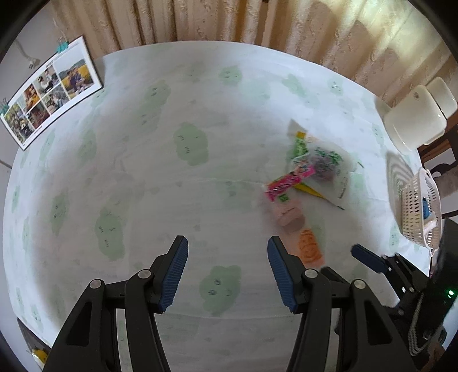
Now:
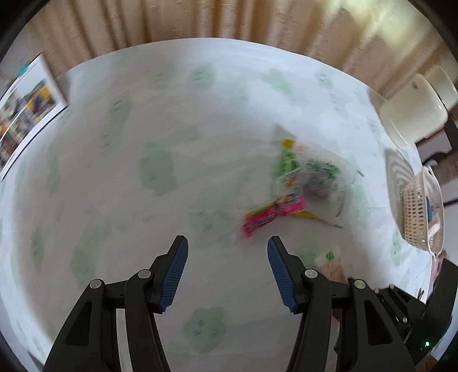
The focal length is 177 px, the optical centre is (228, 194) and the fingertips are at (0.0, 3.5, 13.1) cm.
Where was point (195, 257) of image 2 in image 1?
[219, 218]
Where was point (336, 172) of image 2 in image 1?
[339, 159]
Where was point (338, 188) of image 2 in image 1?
[341, 173]
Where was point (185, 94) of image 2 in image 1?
[215, 89]
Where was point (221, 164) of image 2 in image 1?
[246, 146]
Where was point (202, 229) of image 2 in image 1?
[227, 195]
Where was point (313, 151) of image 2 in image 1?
[320, 141]
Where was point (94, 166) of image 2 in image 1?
[131, 139]
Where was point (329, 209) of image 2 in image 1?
[333, 190]
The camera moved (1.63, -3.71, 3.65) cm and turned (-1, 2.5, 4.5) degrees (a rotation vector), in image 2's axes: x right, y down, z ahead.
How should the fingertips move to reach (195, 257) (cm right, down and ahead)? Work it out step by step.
Same point in image 1: (219, 218)
Lens distortion: too large to triangulate
Estimated depth ≈ 17.0 cm
Right of the camera ≈ -3.3 cm
Down from the camera ≈ 6.4 cm
From the fingertips = (right, down, depth) - fingertips = (-3.3, 6.4, 17.0) - (0.0, 3.5, 13.1) = (-3.3, 2.9, 3.9) cm
Between the fingers? no
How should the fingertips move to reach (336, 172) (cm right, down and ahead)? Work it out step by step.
Same point in image 1: (339, 159)
Lens distortion: too large to triangulate
Estimated depth ≈ 16.9 cm
Right of the camera ≈ 12.0 cm
Down from the camera ≈ -2.5 cm
From the fingertips = (right, down, depth) - fingertips = (12.0, -2.5, 16.9) - (0.0, 3.5, 13.1) = (12.0, -6.0, 3.8) cm
Between the fingers? no
